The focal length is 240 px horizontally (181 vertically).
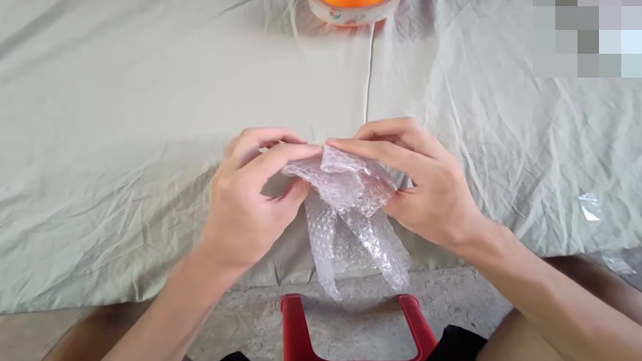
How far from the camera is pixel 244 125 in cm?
25.3

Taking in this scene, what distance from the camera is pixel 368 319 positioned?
2.461ft

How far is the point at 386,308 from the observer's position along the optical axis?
76.0 cm

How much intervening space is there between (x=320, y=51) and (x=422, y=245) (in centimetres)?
29.7

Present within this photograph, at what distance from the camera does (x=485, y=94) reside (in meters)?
0.266

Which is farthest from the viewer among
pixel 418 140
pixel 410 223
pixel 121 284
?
pixel 121 284

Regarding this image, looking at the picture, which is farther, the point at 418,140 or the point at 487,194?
the point at 487,194

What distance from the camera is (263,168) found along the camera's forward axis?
0.522 ft

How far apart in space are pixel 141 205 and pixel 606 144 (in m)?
0.501

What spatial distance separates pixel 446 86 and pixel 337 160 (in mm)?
198

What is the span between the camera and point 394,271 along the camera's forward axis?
0.205m

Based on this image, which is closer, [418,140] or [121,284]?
[418,140]

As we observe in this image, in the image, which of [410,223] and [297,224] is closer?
[410,223]

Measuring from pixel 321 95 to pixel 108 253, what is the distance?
307mm

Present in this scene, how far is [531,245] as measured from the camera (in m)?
0.263

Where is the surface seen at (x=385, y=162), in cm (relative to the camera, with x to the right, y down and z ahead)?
(4.4, -1.7, 16.9)

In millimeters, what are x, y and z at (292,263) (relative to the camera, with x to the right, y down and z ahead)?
(-29, 106, 250)

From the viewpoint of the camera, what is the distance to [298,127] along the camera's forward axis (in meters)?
0.256

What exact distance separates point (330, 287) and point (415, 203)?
0.345 feet

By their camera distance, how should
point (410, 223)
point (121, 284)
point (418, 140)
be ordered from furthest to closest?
point (121, 284) > point (410, 223) > point (418, 140)

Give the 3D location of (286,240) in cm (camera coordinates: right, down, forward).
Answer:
(-3.5, 7.7, 24.9)

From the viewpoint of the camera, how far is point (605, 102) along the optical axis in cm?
27.4

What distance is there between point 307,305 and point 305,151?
75.1cm
